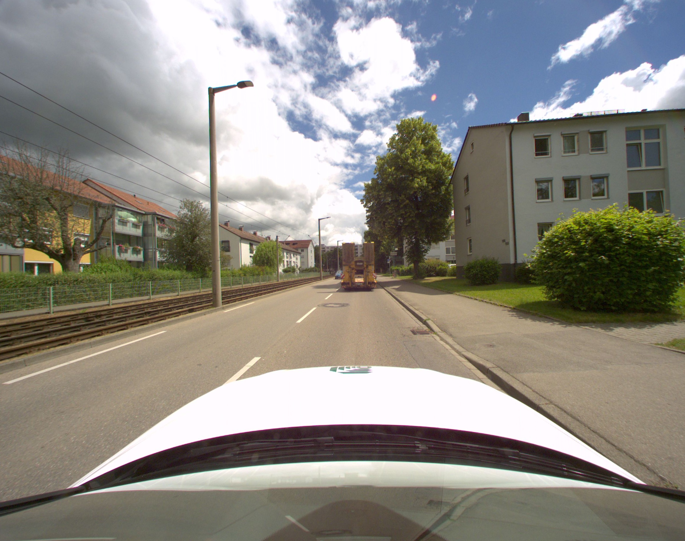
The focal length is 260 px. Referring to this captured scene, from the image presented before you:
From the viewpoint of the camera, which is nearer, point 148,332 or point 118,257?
point 148,332

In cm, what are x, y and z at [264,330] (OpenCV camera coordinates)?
(-210, 155, 653)

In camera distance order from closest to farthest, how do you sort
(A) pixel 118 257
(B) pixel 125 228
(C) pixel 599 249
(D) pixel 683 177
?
(C) pixel 599 249
(D) pixel 683 177
(A) pixel 118 257
(B) pixel 125 228

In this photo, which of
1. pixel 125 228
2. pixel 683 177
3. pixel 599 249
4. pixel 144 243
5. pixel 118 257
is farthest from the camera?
pixel 144 243

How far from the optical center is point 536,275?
8008mm

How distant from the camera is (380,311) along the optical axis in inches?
367

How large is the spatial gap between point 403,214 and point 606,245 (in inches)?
715

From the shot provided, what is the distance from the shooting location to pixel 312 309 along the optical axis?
986 centimetres

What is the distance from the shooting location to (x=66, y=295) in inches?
534

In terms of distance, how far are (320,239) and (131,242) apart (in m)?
22.8

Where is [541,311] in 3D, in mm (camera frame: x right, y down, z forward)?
(5179, 1107, 6843)

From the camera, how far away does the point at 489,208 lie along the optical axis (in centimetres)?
1759

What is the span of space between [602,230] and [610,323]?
7.15ft

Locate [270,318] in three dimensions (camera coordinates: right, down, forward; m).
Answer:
(-2.46, 1.56, 8.21)

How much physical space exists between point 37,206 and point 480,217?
90.9 feet

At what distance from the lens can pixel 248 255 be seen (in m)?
53.4

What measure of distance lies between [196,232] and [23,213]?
10.3 meters

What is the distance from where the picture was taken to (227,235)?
49334mm

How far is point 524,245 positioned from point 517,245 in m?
0.41

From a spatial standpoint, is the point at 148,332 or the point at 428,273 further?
the point at 428,273

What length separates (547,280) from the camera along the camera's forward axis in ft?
24.4

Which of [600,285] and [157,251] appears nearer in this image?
[600,285]

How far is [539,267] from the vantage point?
7409 mm
